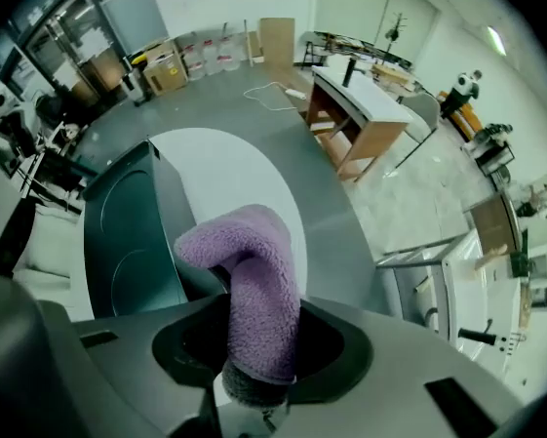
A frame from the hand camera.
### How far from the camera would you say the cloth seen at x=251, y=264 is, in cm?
About 7.7 cm from the camera.

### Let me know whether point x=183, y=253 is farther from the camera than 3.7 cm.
yes

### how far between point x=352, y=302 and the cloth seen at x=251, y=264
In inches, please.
About 37.6 in.

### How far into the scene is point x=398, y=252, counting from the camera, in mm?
Looks like 948 mm.

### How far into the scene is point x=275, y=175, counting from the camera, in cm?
Somewhere near 20.5 cm.

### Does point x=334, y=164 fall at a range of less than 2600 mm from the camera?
yes

